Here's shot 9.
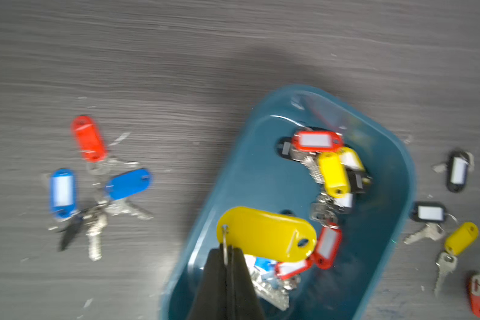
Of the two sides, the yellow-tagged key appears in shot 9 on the right.
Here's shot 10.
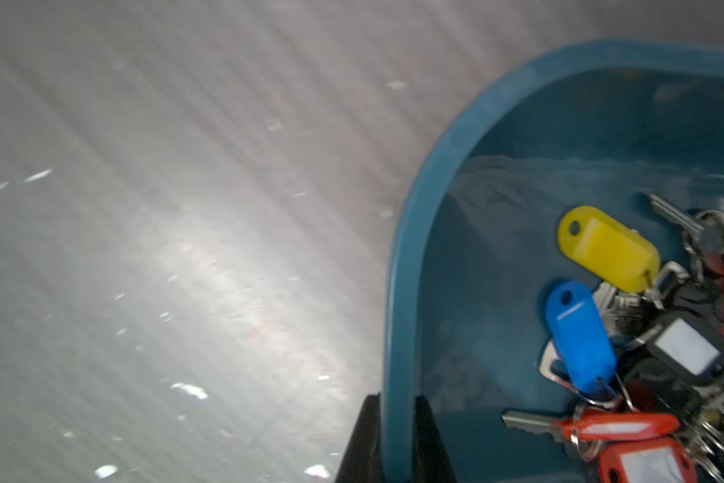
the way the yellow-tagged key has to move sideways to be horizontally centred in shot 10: left.
